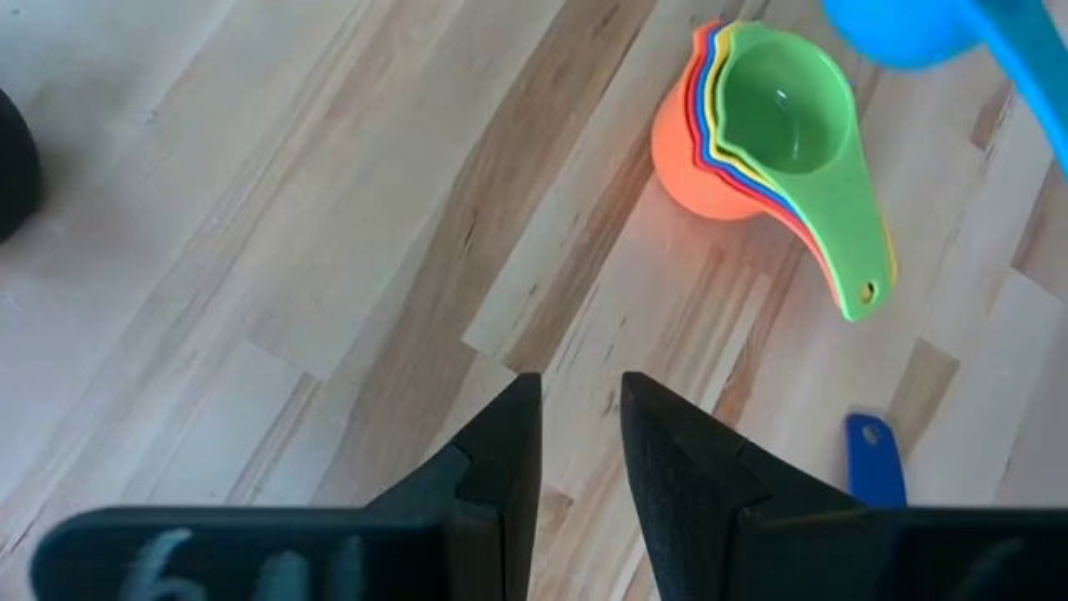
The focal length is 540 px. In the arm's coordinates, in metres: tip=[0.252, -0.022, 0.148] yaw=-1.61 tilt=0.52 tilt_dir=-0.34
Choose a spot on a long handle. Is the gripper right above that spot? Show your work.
Long handle: at (1032, 67)
Where the gripper would land: (503, 392)
Offset right in the image ≈ 0.115 m
Offset up in the image ≈ 0.082 m
Image right, in the arm's axes = (cos(yaw), sin(yaw)) = (cos(-1.61), sin(-1.61)) = (-0.039, -0.999)
Image up, in the arm's axes = (-sin(yaw), cos(yaw)) = (0.999, -0.039)
Move = offset right × image right + offset up × image up = 0.115 × (-0.039, -0.999) + 0.082 × (0.999, -0.039) = (0.077, -0.118) m
New position = tip + move = (0.252, -0.022) + (0.077, -0.118) = (0.329, -0.140) m
Distance to move = √(0.077² + (-0.118)²) = 0.141 m
Lined up (within 0.02 m)? 0.141 ≥ 0.02, so no
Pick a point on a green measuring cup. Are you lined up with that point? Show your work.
Green measuring cup: at (788, 131)
Where the gripper would land: (503, 392)
Offset right in the image ≈ 0.130 m
Offset up in the image ≈ 0.123 m
Image right, in the arm's axes = (cos(yaw), sin(yaw)) = (cos(-1.61), sin(-1.61)) = (-0.039, -0.999)
Image up, in the arm's axes = (-sin(yaw), cos(yaw)) = (0.999, -0.039)
Move = offset right × image right + offset up × image up = 0.130 × (-0.039, -0.999) + 0.123 × (0.999, -0.039) = (0.118, -0.135) m
New position = tip + move = (0.252, -0.022) + (0.118, -0.135) = (0.370, -0.157) m
Distance to move = √(0.118² + (-0.135)²) = 0.179 m
Lined up (within 0.02 m)? 0.179 ≥ 0.02, so no
